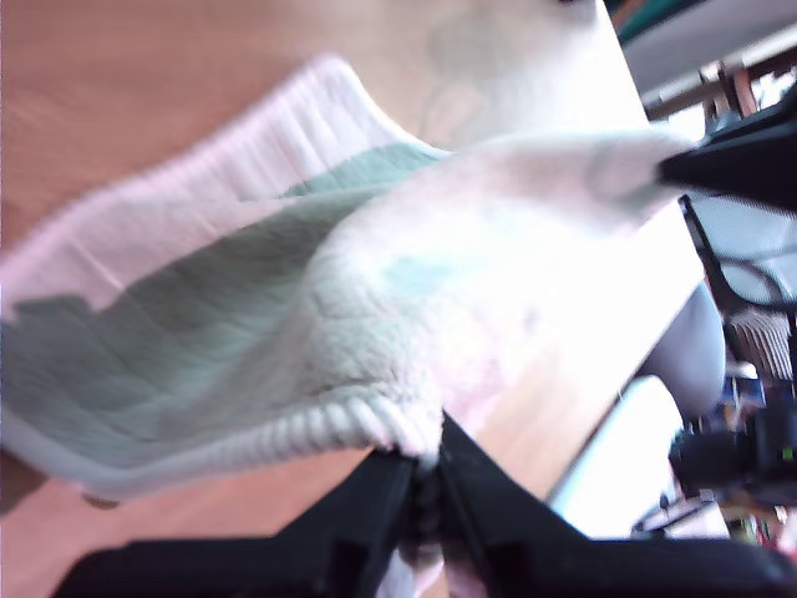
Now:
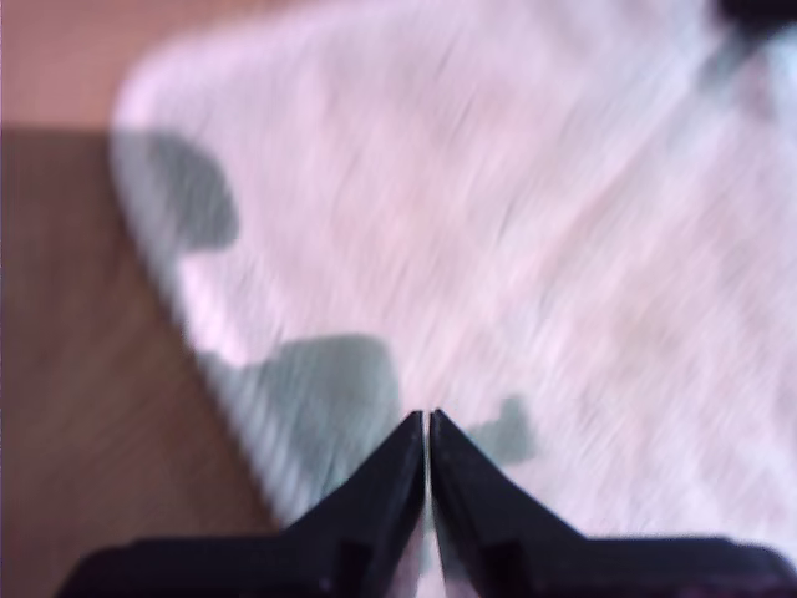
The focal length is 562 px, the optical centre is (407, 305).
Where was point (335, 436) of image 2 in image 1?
[86, 394]
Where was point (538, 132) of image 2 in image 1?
[266, 199]
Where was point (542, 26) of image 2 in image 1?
[275, 128]
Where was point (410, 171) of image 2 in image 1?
[164, 214]
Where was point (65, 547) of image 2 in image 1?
out of view
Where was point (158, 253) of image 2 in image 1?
out of view
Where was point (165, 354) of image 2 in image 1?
out of view
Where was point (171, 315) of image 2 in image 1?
out of view
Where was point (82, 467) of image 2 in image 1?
out of view
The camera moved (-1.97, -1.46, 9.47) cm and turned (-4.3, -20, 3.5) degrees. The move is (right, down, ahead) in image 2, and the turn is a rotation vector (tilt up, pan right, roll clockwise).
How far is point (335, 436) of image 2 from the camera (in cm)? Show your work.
In image 1: (86, 394)
Lens distortion: small
Corrected for the turn = (86, 394) rotated by (4.3, 20, -3.5) degrees = (316, 354)
Shift in y = 354 - 436 = -82 px
Pixels from centre = 354 - 305 = 49 px
Depth = (focal length * move down - pixels from centre * move ahead) / shift = (562 * (-1.46) - 49 * 9.47) / (-82) = (-820.52 - 464.03) / (-82) = -1284.55 / (-82) = 15.7 cm
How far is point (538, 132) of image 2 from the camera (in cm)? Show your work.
In image 1: (266, 199)
Lens distortion: small
Corrected for the turn = (266, 199) rotated by (4.3, 20, -3.5) degrees = (457, 161)
Shift in x = 457 - 538 = -81 px
Pixels from centre = 457 - 407 = 50 px
Depth = (focal length * move right - pixels from centre * move ahead) / shift = (562 * (-1.97) - 50 * 9.47) / (-81) = (-1107.14 - 473.5) / (-81) = -1580.64 / (-81) = 19.5 cm
